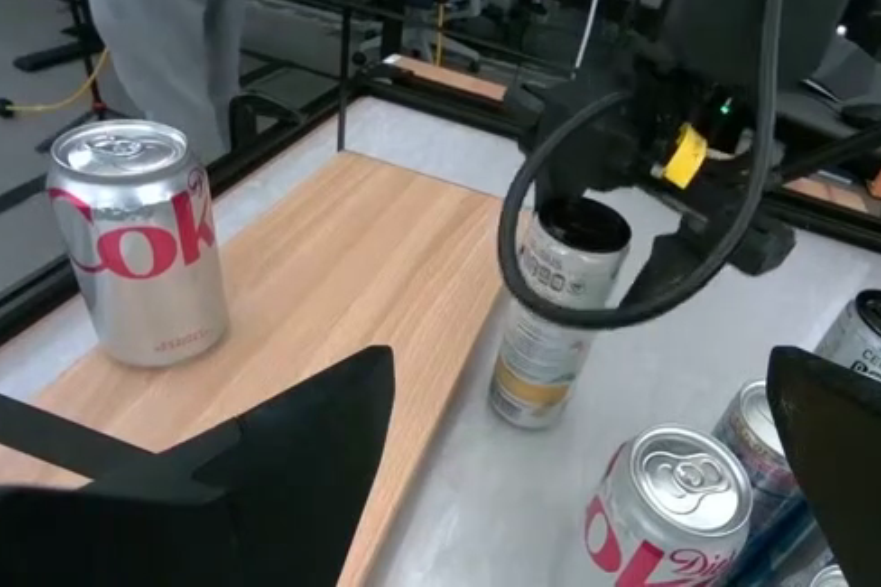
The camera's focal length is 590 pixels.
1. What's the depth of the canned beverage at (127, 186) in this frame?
0.260 m.
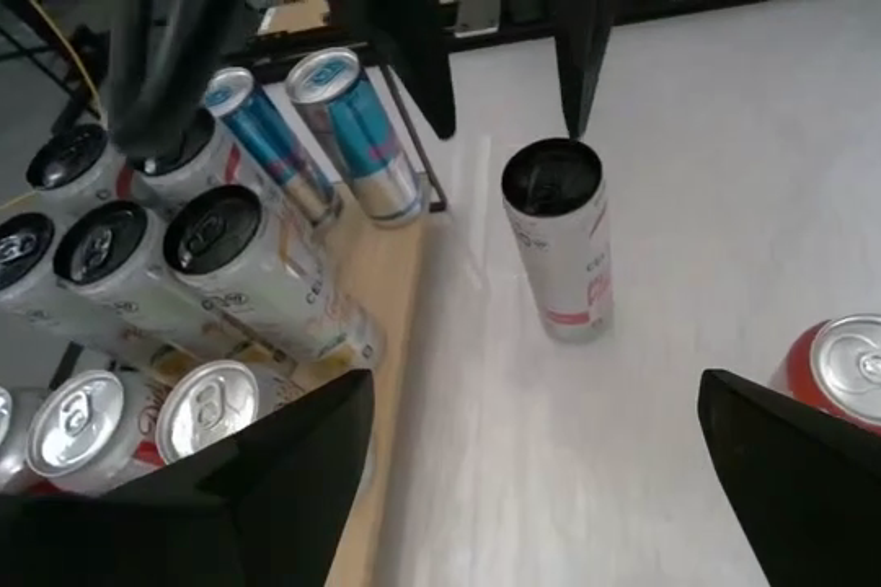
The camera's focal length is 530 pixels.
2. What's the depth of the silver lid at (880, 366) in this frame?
0.232 m.
